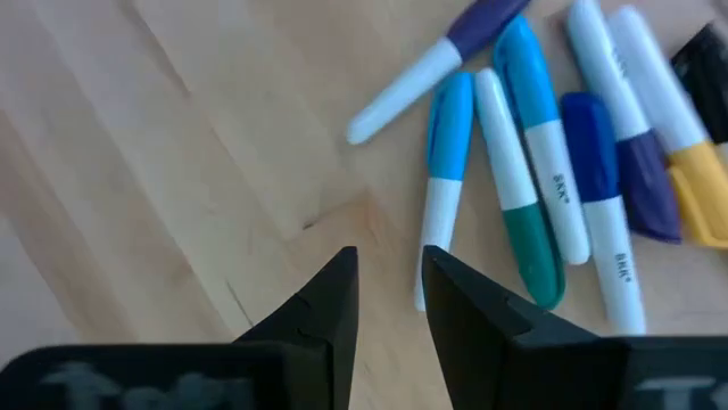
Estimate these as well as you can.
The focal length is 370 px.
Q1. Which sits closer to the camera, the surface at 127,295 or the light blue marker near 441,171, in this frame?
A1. The light blue marker near 441,171

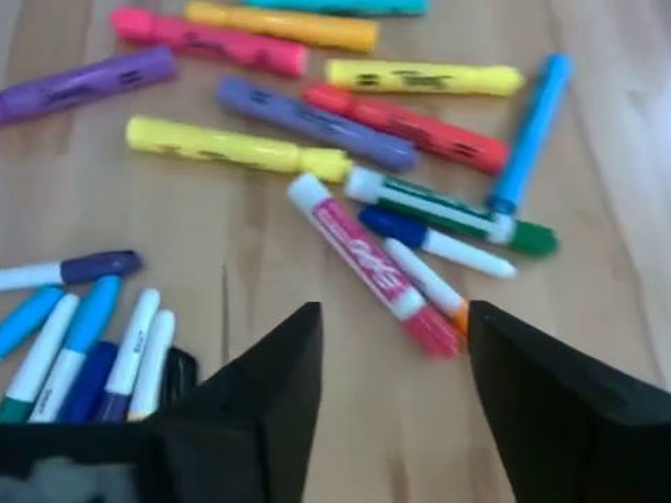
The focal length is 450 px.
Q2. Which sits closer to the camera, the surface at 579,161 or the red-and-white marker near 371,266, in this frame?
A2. The red-and-white marker near 371,266

